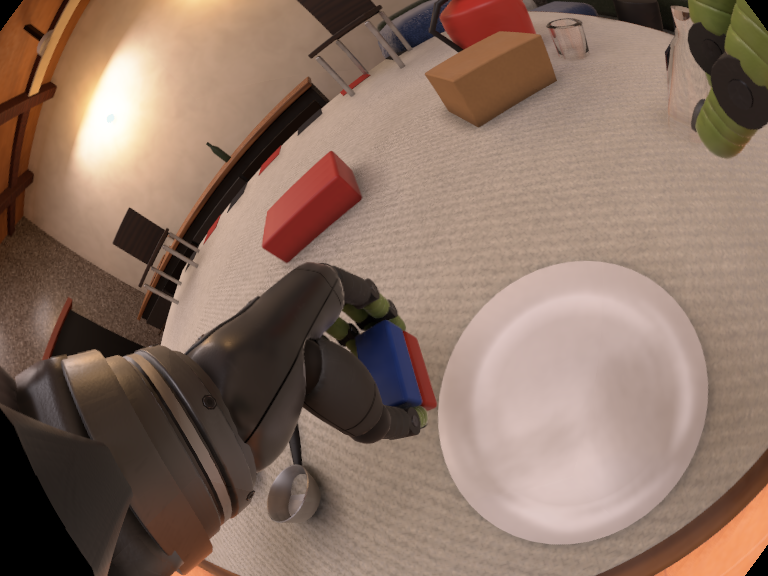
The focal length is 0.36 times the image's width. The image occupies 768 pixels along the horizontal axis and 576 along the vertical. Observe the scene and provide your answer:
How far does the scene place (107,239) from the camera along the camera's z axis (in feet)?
9.193

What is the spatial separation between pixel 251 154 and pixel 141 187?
2.215 metres

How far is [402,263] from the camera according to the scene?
40.3 cm

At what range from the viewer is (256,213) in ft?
3.324

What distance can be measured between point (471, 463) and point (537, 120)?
1.661 feet

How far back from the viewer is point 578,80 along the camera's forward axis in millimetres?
339

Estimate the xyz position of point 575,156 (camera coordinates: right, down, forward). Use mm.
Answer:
(268, -184, 295)

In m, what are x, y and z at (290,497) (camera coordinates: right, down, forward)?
(-0.142, 0.318, 0.322)

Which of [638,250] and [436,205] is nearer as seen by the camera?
[638,250]

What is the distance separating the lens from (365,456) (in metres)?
0.295

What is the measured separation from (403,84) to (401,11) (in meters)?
1.838

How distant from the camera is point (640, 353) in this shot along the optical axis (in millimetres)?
172

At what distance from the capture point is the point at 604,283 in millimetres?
215

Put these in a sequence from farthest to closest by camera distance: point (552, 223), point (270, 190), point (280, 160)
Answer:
point (280, 160), point (270, 190), point (552, 223)

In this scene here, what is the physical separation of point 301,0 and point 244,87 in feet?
6.599

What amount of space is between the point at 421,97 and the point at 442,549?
91.7 centimetres

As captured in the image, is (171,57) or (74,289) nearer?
(171,57)

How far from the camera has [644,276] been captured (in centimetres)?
18.9

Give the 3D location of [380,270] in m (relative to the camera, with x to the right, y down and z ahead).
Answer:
(-0.005, -0.027, 0.424)

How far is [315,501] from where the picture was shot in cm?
28.3

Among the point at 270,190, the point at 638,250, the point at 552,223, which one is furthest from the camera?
the point at 270,190

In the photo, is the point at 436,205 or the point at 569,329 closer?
the point at 569,329

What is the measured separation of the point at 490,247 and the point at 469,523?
1.025 ft
